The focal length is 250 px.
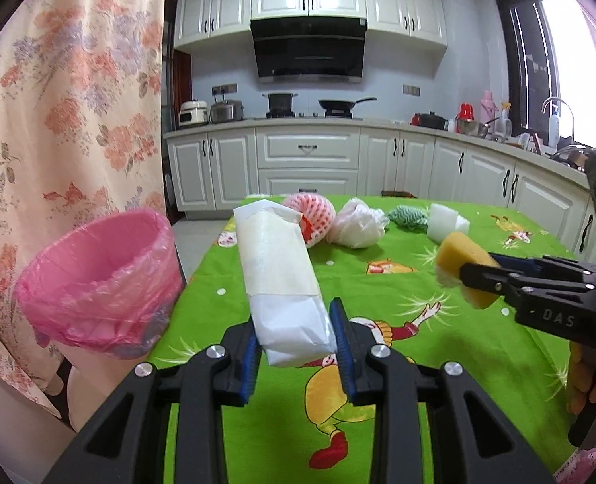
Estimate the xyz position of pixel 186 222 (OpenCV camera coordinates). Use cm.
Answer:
(-98.4, -17.7, 201.8)

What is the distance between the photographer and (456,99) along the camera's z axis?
4.657 ft

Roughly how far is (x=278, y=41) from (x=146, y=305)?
212.5cm

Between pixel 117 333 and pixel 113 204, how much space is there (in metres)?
0.391

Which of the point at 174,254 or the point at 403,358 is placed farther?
the point at 174,254

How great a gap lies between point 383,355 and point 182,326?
0.714 ft

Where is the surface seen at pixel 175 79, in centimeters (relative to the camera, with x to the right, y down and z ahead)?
(-117.0, -156.8, 175.4)

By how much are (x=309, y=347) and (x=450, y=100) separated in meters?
2.261

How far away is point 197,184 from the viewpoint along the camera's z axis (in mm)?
1843

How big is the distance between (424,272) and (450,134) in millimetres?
1473

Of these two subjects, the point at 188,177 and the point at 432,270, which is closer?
the point at 432,270

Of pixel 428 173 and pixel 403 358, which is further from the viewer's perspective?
pixel 428 173

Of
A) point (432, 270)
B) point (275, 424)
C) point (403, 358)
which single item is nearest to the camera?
point (403, 358)

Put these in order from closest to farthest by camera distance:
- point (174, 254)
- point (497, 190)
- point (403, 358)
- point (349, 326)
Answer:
point (403, 358)
point (349, 326)
point (174, 254)
point (497, 190)

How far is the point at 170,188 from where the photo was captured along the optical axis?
1972mm

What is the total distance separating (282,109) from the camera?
68.27 inches

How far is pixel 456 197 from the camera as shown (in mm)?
1302

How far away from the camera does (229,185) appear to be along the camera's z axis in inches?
72.17

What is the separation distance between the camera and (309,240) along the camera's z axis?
0.317m

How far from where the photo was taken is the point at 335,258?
33.1 cm

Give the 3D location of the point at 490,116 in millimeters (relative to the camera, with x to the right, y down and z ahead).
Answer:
(1318, -874, 1126)

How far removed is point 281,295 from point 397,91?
241.1 centimetres

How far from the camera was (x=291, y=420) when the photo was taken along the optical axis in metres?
0.146
